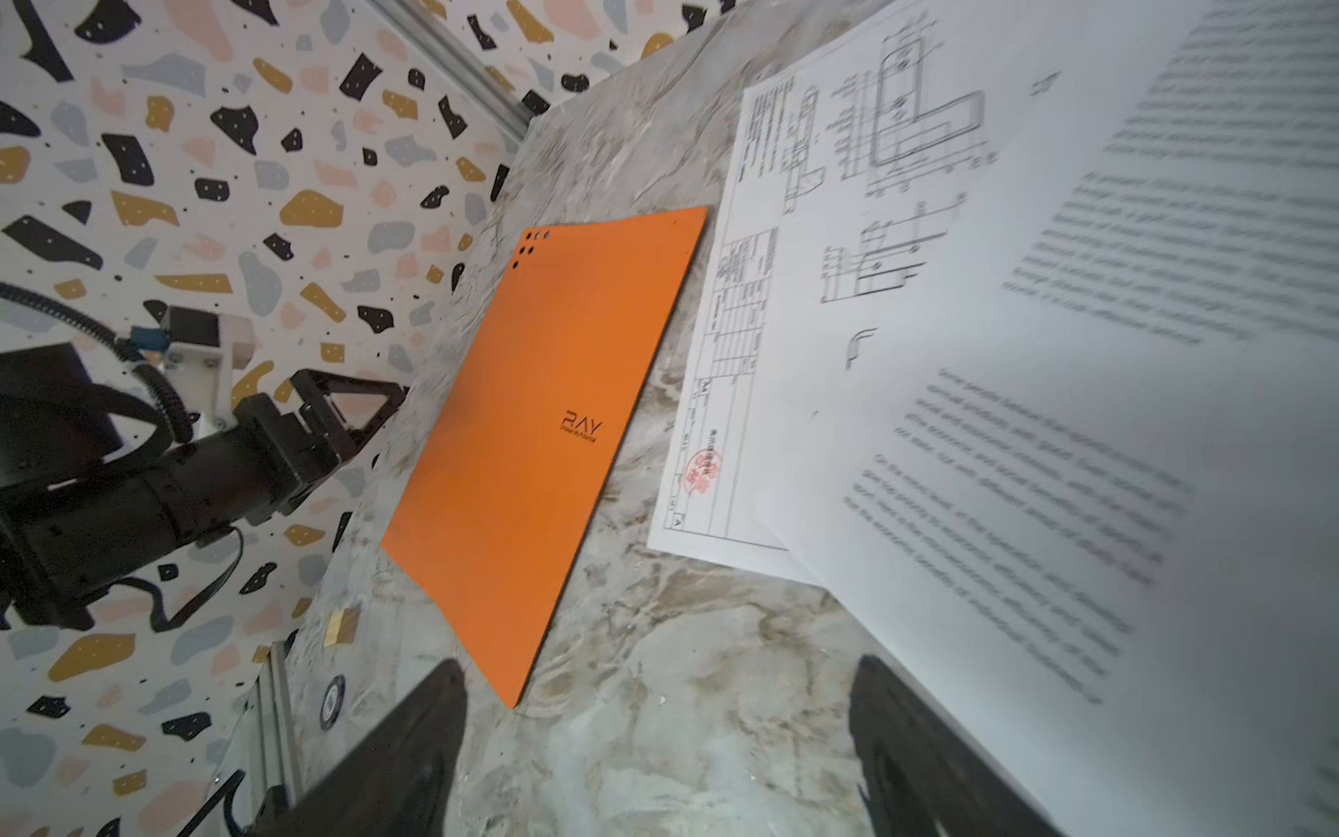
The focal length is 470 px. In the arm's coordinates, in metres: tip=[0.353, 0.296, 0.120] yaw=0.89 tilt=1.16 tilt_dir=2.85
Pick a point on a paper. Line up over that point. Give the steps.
Paper: pixel (1057, 498)
Going straight down, the gripper lands at: (847, 695)
Offset right in the picture ≈ 0.075 m
Offset up in the picture ≈ 0.047 m
Picture right, in the arm's axes = (cos(yaw), sin(yaw)) = (cos(0.89), sin(0.89)) = (0.629, 0.777)
Picture up, in the arm's axes = (-sin(yaw), cos(yaw)) = (-0.777, 0.629)
Move = offset right · picture right + offset up · picture up = 0.075 · (0.629, 0.777) + 0.047 · (-0.777, 0.629) = (0.011, 0.088) m
Target = tip + move = (0.353, 0.296) + (0.011, 0.088) = (0.364, 0.384) m
Length of the move = √(0.011² + 0.088²) = 0.089 m
Already lined up (within 0.02 m)? 0.089 ≥ 0.02, so no
